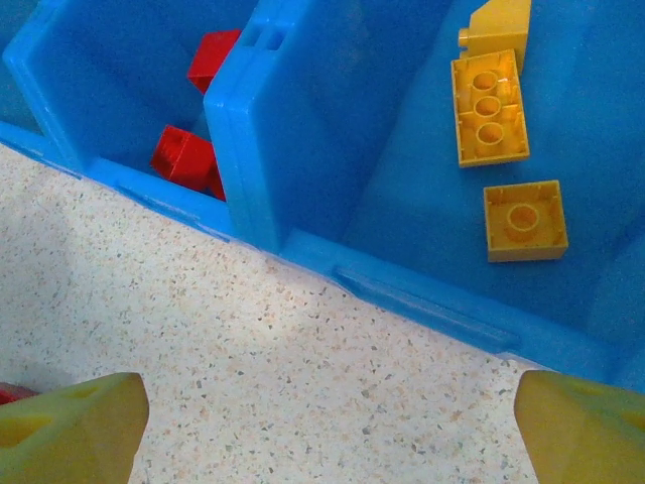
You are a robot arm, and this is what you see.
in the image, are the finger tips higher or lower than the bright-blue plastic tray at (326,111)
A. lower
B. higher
A
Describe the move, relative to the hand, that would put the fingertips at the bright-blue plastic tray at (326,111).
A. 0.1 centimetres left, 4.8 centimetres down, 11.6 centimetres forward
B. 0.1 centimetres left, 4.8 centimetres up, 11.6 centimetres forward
B
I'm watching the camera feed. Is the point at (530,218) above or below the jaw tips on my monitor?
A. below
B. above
B
